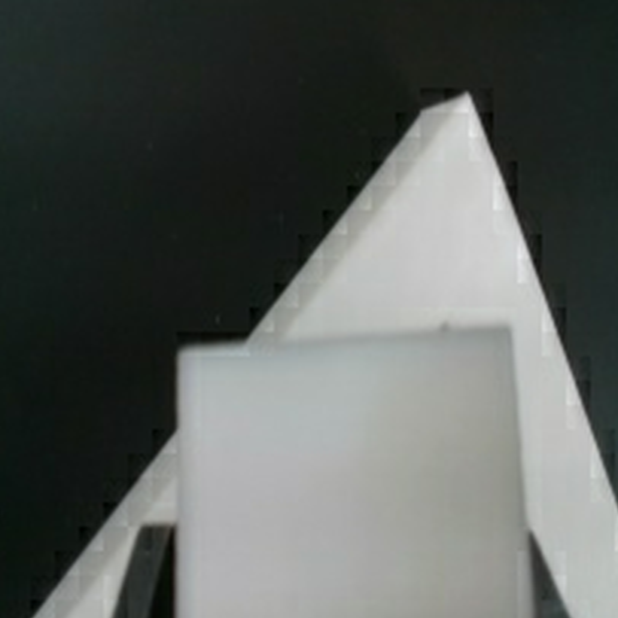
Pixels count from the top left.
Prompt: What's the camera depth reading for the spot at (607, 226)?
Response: About 5.6 in

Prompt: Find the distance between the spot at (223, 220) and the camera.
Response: About 5.1 in

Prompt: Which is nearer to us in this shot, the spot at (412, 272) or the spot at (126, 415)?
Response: The spot at (412, 272)

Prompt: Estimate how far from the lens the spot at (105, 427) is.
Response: About 5.1 in

